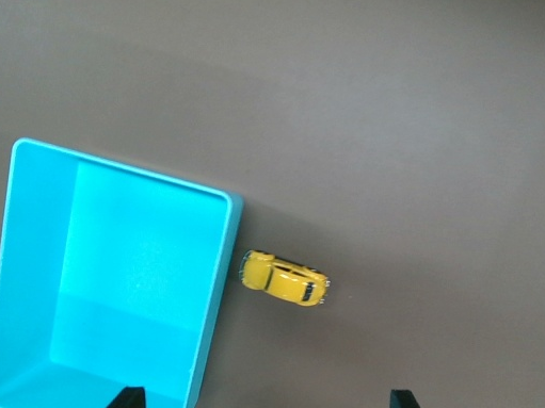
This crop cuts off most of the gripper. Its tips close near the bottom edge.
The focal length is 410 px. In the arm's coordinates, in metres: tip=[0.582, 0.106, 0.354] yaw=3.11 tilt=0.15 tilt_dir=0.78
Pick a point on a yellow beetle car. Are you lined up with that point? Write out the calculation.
Yellow beetle car: pixel (288, 280)
Going straight down, the gripper lands at: (317, 234)
Error right in the picture ≈ -0.032 m
Error up in the picture ≈ -0.048 m
Picture right, in the arm's axes = (cos(yaw), sin(yaw)) = (cos(3.11), sin(3.11)) = (-1.000, 0.032)
Picture up, in the arm's axes = (-sin(yaw), cos(yaw)) = (-0.032, -1.000)
Move = error right × picture right + error up × picture up = -0.032 × (-1.000, 0.032) + (-0.048) × (-0.032, -1.000) = (0.034, 0.047) m
Goal = tip + move = (0.582, 0.106) + (0.034, 0.047) = (0.616, 0.153) m
Length of the move = √(0.034² + 0.047²) = 0.058 m
Lined up (within 0.02 m)? 0.058 ≥ 0.02, so no
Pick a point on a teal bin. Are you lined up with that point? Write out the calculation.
Teal bin: pixel (115, 256)
Going straight down, the gripper lands at: (317, 234)
Error right in the picture ≈ -0.268 m
Error up in the picture ≈ -0.029 m
Picture right, in the arm's axes = (cos(yaw), sin(yaw)) = (cos(3.11), sin(3.11)) = (-1.000, 0.032)
Picture up, in the arm's axes = (-sin(yaw), cos(yaw)) = (-0.032, -1.000)
Move = error right × picture right + error up × picture up = -0.268 × (-1.000, 0.032) + (-0.029) × (-0.032, -1.000) = (0.269, 0.020) m
Goal = tip + move = (0.582, 0.106) + (0.269, 0.020) = (0.851, 0.126) m
Length of the move = √(0.269² + 0.020²) = 0.270 m
Lined up (within 0.02 m)? 0.270 ≥ 0.02, so no
